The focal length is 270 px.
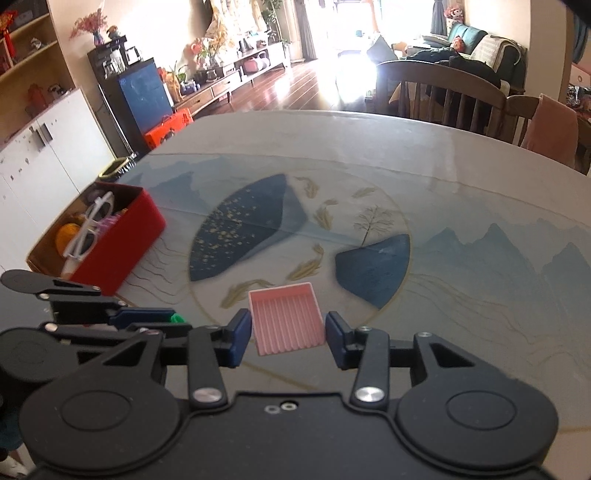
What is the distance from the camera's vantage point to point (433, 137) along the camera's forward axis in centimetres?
38.4

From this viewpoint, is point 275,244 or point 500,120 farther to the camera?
point 500,120

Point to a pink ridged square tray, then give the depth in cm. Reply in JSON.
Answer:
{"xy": [284, 314], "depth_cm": 15.1}

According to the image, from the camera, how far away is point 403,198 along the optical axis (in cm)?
30.3

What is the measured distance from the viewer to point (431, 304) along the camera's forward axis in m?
0.22

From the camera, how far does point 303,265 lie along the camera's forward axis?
267 mm

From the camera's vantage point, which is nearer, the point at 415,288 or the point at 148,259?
the point at 415,288

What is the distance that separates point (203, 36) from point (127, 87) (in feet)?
5.07

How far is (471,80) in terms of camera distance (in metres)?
0.58

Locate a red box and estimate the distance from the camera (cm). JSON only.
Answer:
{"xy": [122, 251], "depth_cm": 28.5}

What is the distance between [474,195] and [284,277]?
262 millimetres

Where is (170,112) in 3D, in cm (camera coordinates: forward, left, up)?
(208.4, 107.5, 126.7)

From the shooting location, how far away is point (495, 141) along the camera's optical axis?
364 millimetres

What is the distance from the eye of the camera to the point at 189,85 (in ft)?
7.57

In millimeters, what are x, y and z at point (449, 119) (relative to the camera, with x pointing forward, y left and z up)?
(745, -545, 455)

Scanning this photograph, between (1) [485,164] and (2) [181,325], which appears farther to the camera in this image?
(1) [485,164]

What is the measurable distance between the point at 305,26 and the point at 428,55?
9.761 feet

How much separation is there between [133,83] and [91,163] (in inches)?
28.28

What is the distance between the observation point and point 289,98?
2.66 m
